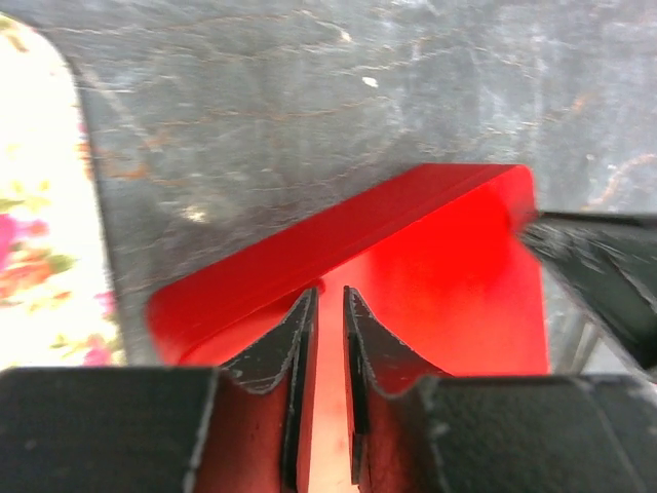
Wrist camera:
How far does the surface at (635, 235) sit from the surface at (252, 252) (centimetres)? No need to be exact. roughly 17 centimetres
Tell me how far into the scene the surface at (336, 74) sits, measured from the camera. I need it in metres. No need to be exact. 0.22 metres from the camera.
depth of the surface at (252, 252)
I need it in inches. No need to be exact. The surface at (252, 252) sits about 8 inches away.
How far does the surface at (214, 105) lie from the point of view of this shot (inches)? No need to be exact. 7 inches from the camera.
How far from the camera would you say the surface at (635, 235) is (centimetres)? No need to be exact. Around 17 centimetres.
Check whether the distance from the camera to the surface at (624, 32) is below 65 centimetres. yes
